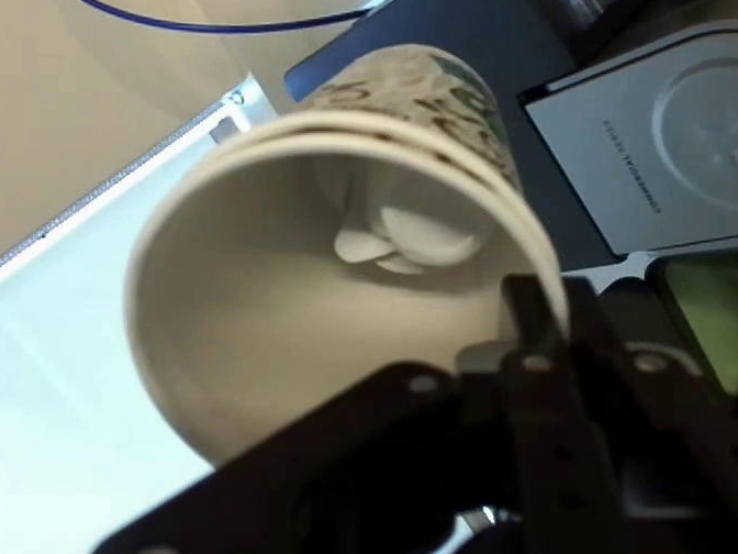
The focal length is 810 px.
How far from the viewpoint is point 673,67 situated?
37.0cm

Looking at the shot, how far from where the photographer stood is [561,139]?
1.468 ft

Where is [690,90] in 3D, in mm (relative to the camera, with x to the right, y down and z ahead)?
(152, -88, 373)

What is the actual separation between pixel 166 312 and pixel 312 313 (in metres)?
0.044

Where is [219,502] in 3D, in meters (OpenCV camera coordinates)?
(-0.017, 0.026, 0.096)

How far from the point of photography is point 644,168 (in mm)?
421

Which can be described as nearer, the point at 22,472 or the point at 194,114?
the point at 22,472

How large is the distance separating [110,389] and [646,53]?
28.21 inches

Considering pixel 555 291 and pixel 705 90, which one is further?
pixel 705 90

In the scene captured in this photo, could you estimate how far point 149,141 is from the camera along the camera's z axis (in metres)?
0.924

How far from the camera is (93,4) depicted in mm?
864

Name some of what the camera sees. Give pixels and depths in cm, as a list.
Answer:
- nested paper cups (282,298): 20.7 cm

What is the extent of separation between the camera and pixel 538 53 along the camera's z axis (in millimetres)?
420

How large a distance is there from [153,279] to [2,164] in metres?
0.738

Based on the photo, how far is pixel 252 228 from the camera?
196 mm

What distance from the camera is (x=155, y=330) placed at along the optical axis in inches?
6.92

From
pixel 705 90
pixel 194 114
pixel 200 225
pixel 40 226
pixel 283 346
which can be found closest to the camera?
pixel 200 225

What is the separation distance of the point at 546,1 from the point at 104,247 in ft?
2.087
